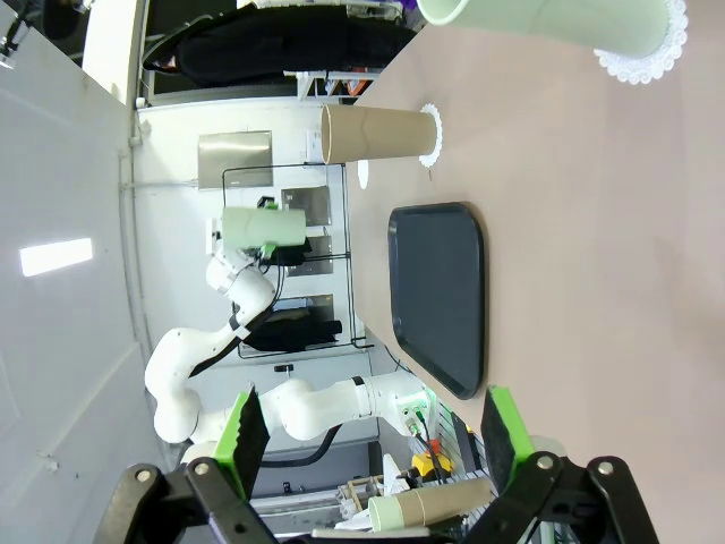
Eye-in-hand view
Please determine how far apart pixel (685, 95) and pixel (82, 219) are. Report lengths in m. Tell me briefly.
Approximately 3.49 metres.

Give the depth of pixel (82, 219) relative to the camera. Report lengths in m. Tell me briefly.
It's 2.65 metres away.

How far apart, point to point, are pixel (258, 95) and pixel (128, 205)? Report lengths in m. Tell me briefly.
About 1.80 metres.

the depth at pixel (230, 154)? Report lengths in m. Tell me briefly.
Pixel (230, 154) sits about 4.00 metres away.

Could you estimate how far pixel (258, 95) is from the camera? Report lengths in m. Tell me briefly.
Roughly 4.03 metres from the viewpoint.

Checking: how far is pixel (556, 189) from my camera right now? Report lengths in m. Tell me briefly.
I'd say 0.33 metres.

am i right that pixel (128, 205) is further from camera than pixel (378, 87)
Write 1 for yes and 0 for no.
1

